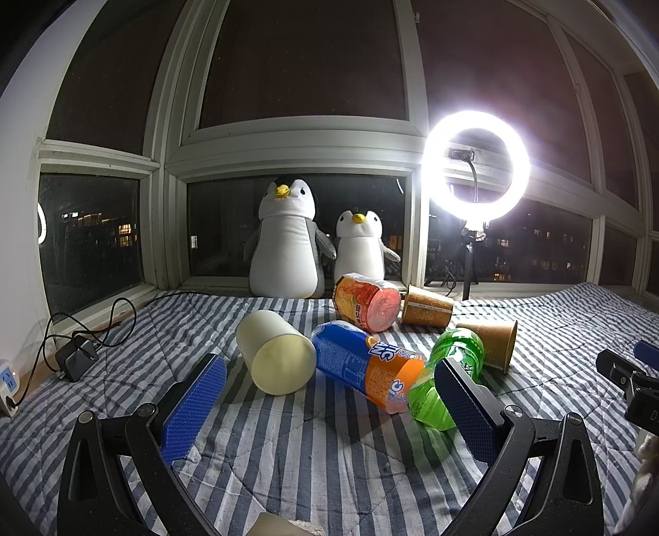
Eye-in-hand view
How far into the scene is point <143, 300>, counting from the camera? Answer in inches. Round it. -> 21 inches
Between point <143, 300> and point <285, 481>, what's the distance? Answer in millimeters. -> 621 millimeters
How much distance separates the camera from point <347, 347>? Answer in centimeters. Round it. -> 26 centimeters
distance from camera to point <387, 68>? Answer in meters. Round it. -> 0.52 meters
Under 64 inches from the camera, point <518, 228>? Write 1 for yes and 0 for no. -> 1
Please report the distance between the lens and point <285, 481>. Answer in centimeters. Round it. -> 15 centimeters
